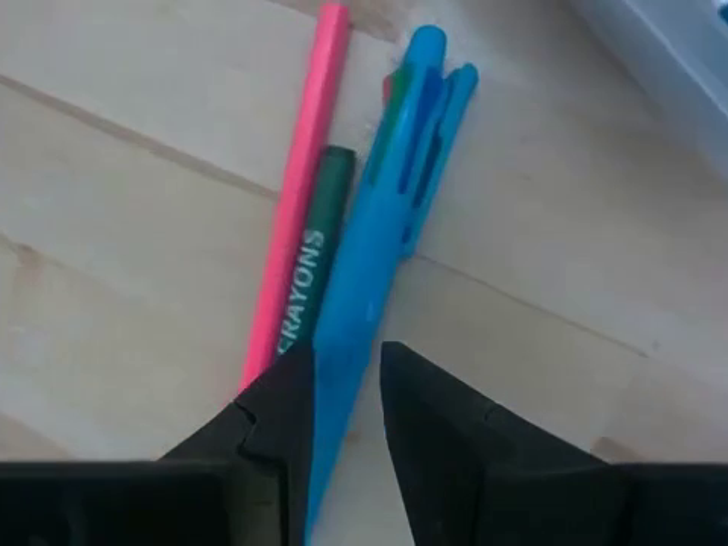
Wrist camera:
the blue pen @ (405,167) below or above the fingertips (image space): Above
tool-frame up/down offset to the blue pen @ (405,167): Up by 1.6 inches
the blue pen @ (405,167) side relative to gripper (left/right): Right
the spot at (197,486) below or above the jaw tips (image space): Below
